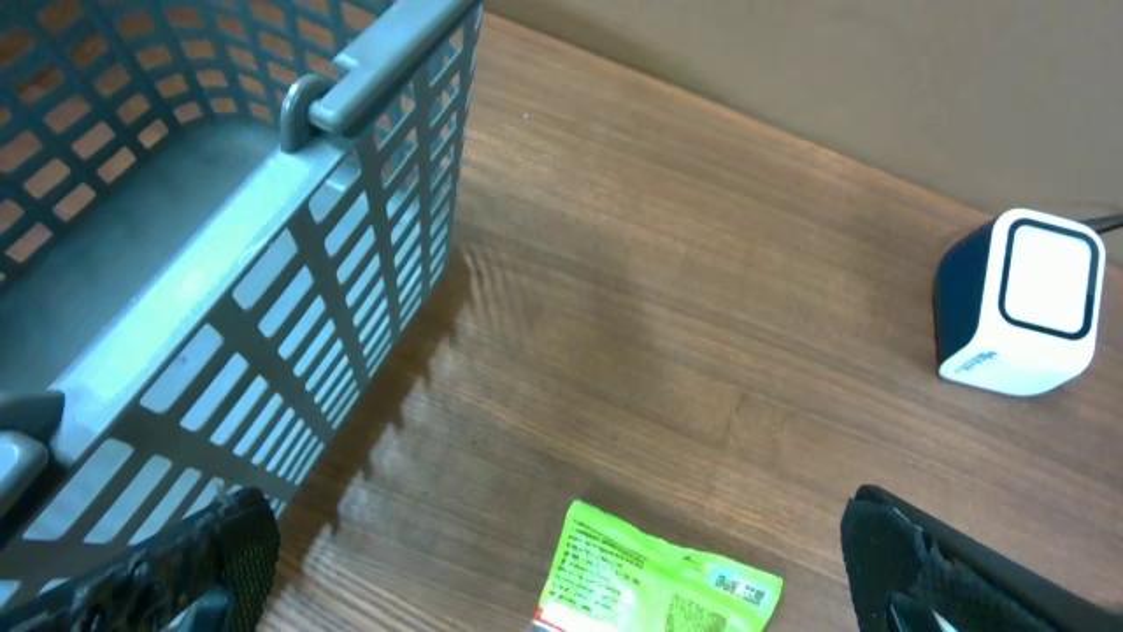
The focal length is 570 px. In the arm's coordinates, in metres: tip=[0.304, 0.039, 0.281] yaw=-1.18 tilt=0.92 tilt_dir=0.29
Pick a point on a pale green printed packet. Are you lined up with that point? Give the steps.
Pale green printed packet: at (629, 585)
Going straight down, the gripper lands at: (500, 577)
Offset right in the image ≈ 0.076 m
Offset up in the image ≈ -0.004 m
Image right, in the arm's axes = (cos(yaw), sin(yaw)) = (cos(-1.18), sin(-1.18)) = (0.381, -0.925)
Image up, in the arm's axes = (-sin(yaw), cos(yaw)) = (0.925, 0.381)
Move = offset right × image right + offset up × image up = 0.076 × (0.381, -0.925) + (-0.004) × (0.925, 0.381) = (0.025, -0.072) m
New position = tip + move = (0.304, 0.039) + (0.025, -0.072) = (0.329, -0.033) m
Distance to move = √(0.025² + (-0.072)²) = 0.076 m
Lined up (within 0.02 m)? 0.076 ≥ 0.02, so no
